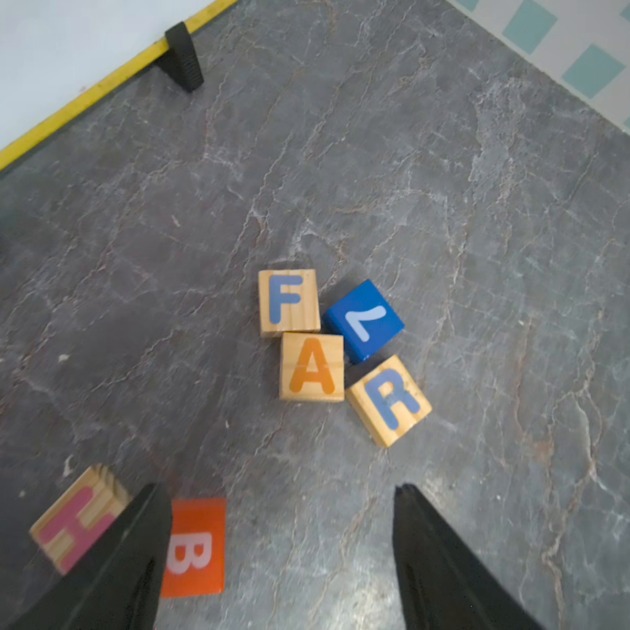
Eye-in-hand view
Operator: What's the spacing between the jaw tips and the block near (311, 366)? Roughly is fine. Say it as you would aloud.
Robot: Seventy-eight millimetres
